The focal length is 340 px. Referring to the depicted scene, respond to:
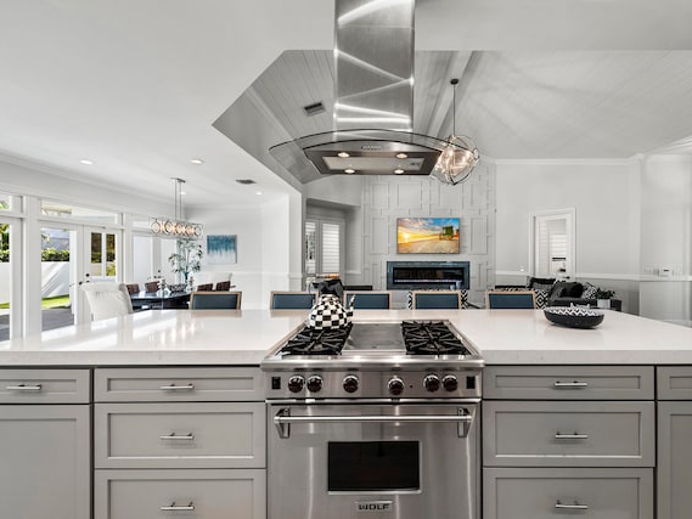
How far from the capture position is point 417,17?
1.71 meters

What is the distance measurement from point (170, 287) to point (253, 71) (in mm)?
4484

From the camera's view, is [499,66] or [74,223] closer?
[499,66]

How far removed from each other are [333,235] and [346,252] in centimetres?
49

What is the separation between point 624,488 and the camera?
1303 mm

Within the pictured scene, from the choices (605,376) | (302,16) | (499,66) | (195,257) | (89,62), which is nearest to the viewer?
(605,376)

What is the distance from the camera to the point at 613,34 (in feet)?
5.77

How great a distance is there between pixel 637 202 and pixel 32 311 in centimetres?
940

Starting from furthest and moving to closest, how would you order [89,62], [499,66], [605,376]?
[499,66]
[89,62]
[605,376]

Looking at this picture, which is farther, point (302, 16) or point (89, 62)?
point (89, 62)

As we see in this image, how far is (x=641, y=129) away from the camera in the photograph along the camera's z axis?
514 centimetres

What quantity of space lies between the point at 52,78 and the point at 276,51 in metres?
1.52

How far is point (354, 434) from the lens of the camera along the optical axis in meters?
1.31

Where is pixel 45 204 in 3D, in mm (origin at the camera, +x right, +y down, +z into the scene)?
(-3959, -723, 4735)

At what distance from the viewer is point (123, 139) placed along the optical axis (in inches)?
137

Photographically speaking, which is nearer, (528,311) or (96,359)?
(96,359)

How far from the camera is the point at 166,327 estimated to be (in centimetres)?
186

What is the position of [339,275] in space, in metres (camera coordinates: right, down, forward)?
(-0.12, 0.35, 7.70)

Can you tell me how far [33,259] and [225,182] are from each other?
100 inches

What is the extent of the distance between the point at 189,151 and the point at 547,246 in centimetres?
652

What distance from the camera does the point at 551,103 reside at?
16.4 feet

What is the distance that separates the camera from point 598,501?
4.29 ft

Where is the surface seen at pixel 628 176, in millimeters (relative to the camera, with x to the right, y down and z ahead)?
(5245, -1535, 6147)
